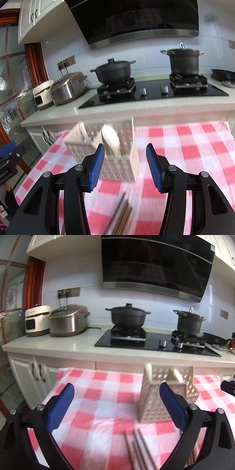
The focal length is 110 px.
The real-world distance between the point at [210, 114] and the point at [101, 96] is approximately 595 millimeters.
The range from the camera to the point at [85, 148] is 212 millimeters.
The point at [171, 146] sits 320 millimeters from the camera.
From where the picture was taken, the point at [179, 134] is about 360 millimeters away.
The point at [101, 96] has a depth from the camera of 672 millimeters.
